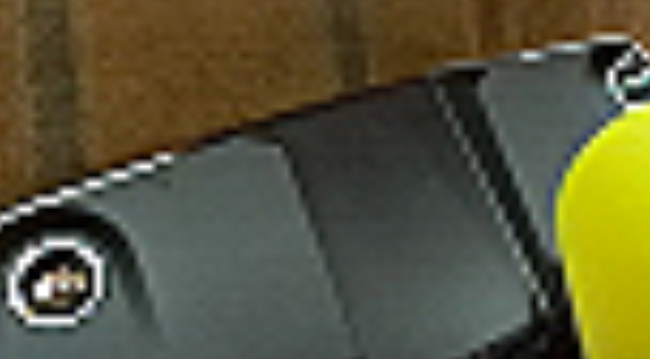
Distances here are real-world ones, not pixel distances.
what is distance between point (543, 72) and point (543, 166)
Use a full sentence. In the real scene, point (543, 72) and point (543, 166) are separated by 3.7 inches, point to point.
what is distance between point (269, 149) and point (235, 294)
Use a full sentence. In the real scene, point (269, 149) and point (235, 294) are separated by 4.2 inches, point to point.
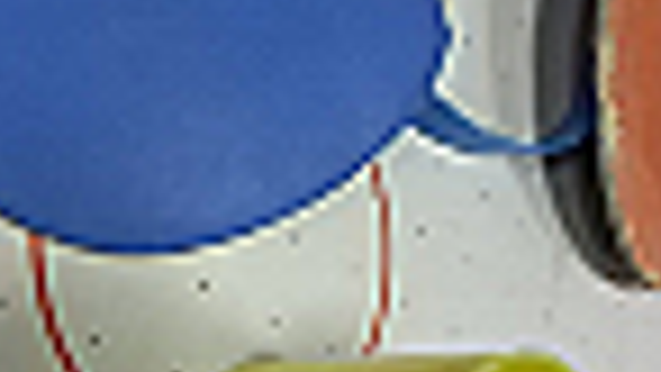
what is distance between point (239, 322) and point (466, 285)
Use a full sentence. In the real scene, point (239, 322) and point (466, 285) are separated by 3.9 inches, point to point.
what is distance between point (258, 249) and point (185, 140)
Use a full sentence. In the real scene, point (258, 249) and point (185, 140) are separated by 1.8 inches, point to point.
